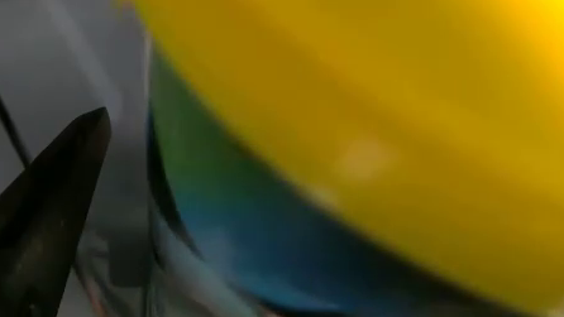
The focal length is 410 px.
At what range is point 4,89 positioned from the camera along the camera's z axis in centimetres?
20.5

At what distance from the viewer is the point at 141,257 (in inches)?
7.80

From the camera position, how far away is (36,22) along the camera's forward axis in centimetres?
22.9

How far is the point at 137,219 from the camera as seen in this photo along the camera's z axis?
8.05 inches

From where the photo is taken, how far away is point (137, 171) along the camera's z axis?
0.702 feet

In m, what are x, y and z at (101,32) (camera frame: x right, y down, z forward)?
(-0.110, -0.077, 0.244)

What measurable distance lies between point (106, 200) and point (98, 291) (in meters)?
0.044

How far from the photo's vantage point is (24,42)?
220mm

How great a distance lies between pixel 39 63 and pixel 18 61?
1.1 centimetres

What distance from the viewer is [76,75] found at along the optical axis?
0.224 m

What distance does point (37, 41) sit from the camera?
8.80 inches

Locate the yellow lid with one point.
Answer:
[402,68]

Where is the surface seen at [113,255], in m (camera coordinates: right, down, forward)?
(-0.082, 0.047, 0.194)
